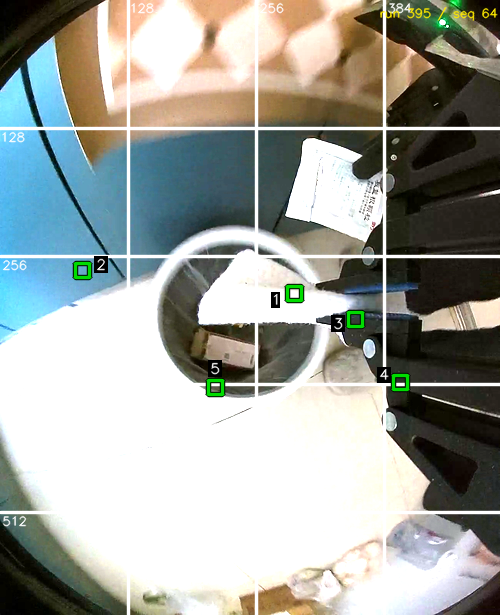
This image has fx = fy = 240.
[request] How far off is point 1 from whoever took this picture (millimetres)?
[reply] About 117 millimeters.
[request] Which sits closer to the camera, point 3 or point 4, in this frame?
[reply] Point 4.
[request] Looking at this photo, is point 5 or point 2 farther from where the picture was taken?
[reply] Point 2.
